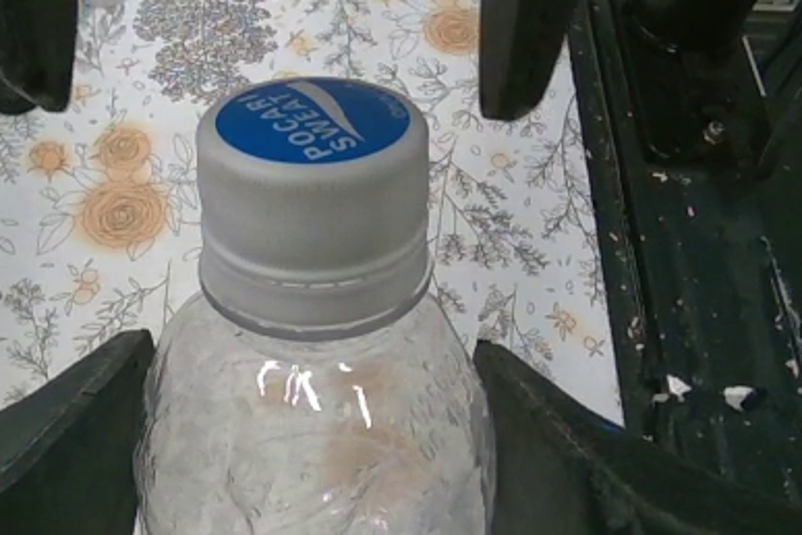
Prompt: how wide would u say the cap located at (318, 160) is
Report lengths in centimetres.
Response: 3 cm.

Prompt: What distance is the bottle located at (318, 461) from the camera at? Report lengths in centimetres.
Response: 11 cm.

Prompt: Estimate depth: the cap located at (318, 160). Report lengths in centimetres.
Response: 9 cm.

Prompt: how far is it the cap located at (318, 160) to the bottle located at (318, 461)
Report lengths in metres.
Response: 0.04 m.

